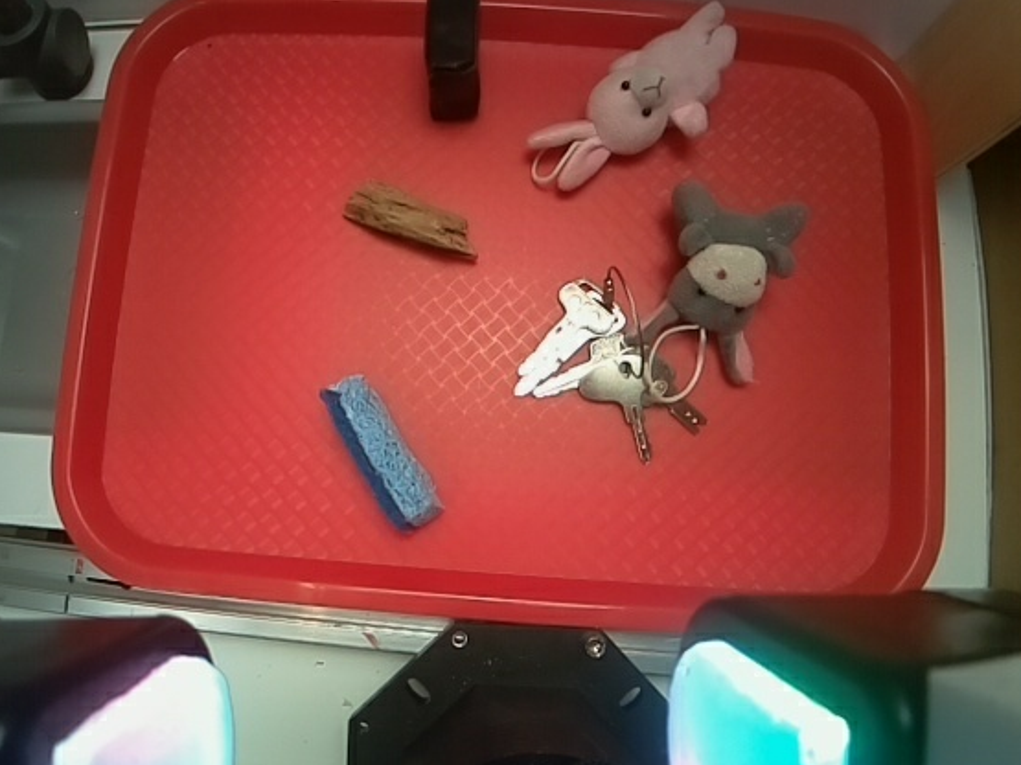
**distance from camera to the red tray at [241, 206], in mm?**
about 300 mm

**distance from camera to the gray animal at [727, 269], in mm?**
about 251 mm

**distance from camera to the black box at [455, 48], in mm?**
about 263 mm

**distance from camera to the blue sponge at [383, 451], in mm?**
about 260 mm

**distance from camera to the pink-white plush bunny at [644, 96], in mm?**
about 263 mm

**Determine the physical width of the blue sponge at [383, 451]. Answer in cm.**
about 2.3 cm

